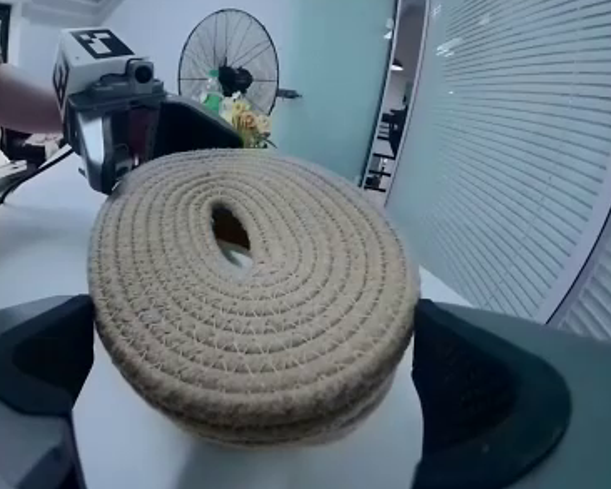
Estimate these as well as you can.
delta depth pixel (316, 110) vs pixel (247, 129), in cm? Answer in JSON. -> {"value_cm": 153.3}
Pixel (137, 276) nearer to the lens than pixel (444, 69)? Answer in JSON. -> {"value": true}
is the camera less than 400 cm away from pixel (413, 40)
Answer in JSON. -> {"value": true}
